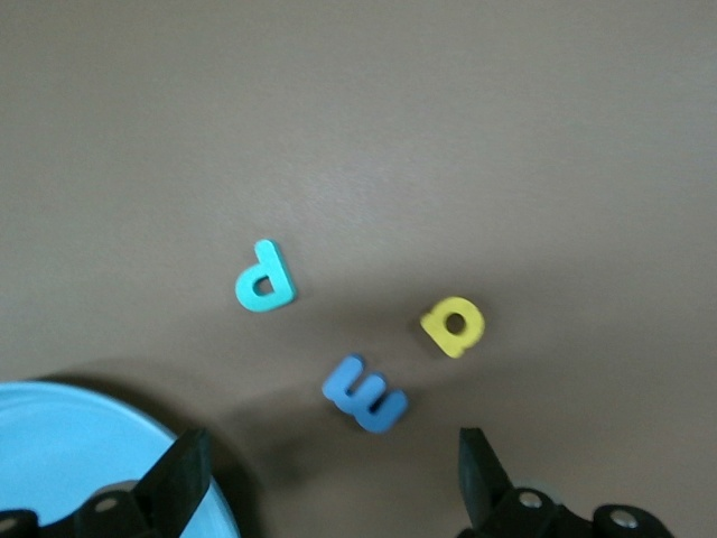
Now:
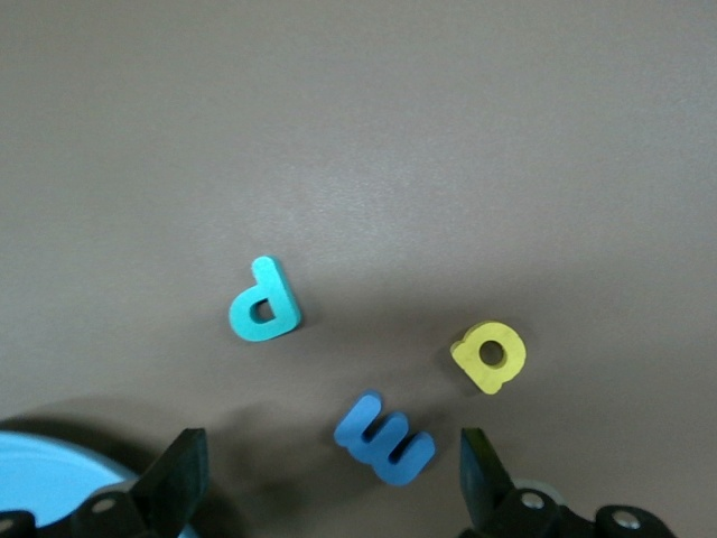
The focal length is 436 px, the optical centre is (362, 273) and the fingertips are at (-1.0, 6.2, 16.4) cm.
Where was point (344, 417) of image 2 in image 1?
[331, 375]
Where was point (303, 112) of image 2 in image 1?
[299, 117]
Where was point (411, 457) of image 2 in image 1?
[388, 410]
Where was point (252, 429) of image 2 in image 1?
[254, 387]
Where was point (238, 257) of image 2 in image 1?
[242, 240]
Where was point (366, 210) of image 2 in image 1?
[352, 202]
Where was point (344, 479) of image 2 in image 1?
[332, 428]
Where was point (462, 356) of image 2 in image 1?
[430, 326]
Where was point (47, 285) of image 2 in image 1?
[78, 262]
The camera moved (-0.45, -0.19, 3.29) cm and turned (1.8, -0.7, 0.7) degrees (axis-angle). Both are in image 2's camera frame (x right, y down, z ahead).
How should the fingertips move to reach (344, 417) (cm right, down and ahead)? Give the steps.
Same point in image 1: (331, 375)
Lens distortion: small
Without the rotation = (331, 375) rotated by (-1.8, 0.7, -0.7) degrees = (337, 390)
Shift in y = 390 - 417 = -27 px
Pixels from centre = 390 - 273 = 117 px
Depth = (focal length × move down - pixels from centre × move ahead) / shift = (436 × (-0.19) - 117 × 3.29) / (-27) = (-82.84 - 384.93) / (-27) = -467.77 / (-27) = 17.3 cm
Right of the camera = (x - centre x) × depth / focal length = (344 - 362) × 17.3 / 436 = -0.7 cm
Down from the camera = (y - centre y) × depth / focal length = (417 - 273) × 17.3 / 436 = 5.7 cm
From the fingertips = (right, down, depth) - fingertips = (-0.7, 5.7, 17.3) - (-1.0, 6.2, 16.4) = (0.3, -0.5, 0.9) cm
Between the fingers? maybe
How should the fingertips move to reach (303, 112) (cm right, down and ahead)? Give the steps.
Same point in image 1: (299, 117)
Lens distortion: small
Without the rotation = (299, 117) rotated by (-1.8, 0.7, -0.7) degrees = (303, 133)
Shift in y = 133 - 112 = 21 px
Pixels from centre = 133 - 273 = -140 px
Depth = (focal length × move down - pixels from centre × move ahead) / shift = (436 × (-0.19) - (-140) × 3.29) / 21 = (-82.84 - (-460.6)) / 21 = 377.76 / 21 = 18.0 cm
Right of the camera = (x - centre x) × depth / focal length = (303 - 362) × 18.0 / 436 = -2.4 cm
Down from the camera = (y - centre y) × depth / focal length = (112 - 273) × 18.0 / 436 = -6.6 cm
From the fingertips = (right, down, depth) - fingertips = (-2.4, -6.6, 18.0) - (-1.0, 6.2, 16.4) = (-1.4, -12.8, 1.6) cm
Between the fingers? no
